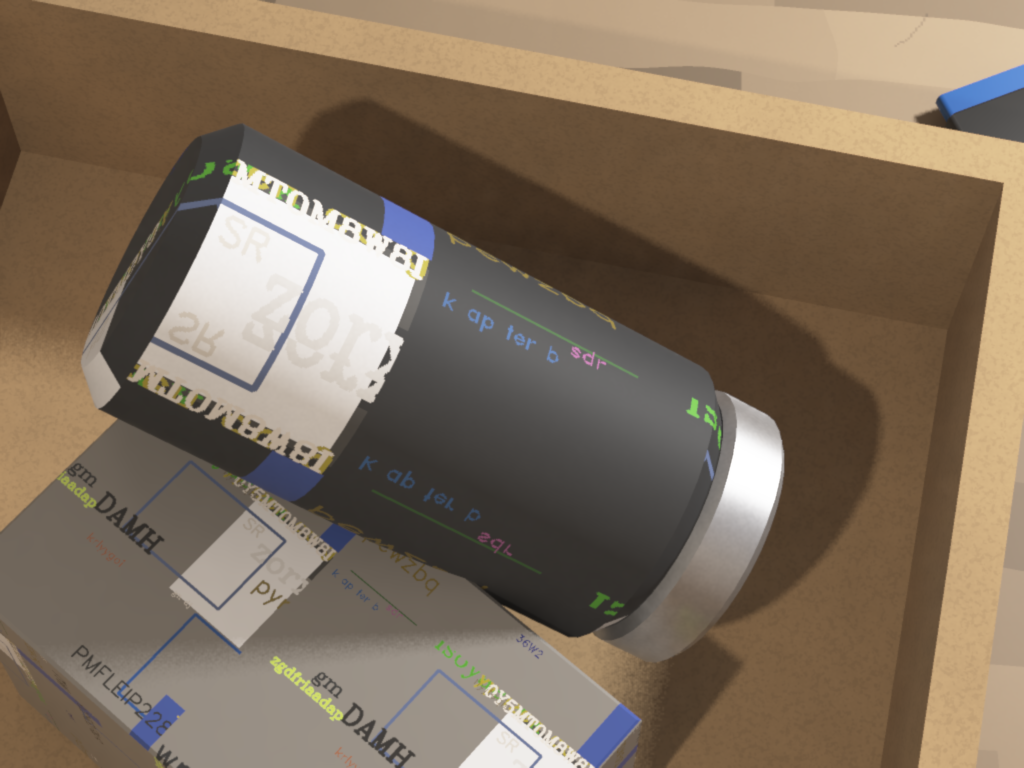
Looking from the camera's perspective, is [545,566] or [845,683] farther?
[845,683]

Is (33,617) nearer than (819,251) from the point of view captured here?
Yes

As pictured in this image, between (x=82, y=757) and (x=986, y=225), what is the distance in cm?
23.8

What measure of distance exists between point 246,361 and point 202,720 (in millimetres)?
74

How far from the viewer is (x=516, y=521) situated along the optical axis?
1.529 feet

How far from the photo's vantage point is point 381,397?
1.489ft

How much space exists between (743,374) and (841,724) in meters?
0.09

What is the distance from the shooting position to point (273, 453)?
460 mm

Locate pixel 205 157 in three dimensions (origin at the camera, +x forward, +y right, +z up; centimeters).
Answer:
(45.6, -5.8, 4.3)

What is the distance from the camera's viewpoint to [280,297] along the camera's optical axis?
1.466 ft

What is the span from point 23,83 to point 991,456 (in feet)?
0.82

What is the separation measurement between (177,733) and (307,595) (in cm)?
3.7

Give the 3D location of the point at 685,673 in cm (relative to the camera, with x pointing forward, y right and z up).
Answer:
(55.5, 4.0, -6.7)

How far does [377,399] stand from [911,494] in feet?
0.57

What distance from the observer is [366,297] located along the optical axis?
45.3cm

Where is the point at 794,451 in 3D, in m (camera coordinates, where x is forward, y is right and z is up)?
(0.579, 0.068, -0.016)

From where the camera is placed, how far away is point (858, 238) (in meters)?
0.56

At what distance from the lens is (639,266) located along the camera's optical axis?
598 mm

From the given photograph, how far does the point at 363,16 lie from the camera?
63.5 centimetres

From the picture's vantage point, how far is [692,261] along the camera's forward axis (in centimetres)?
59.0
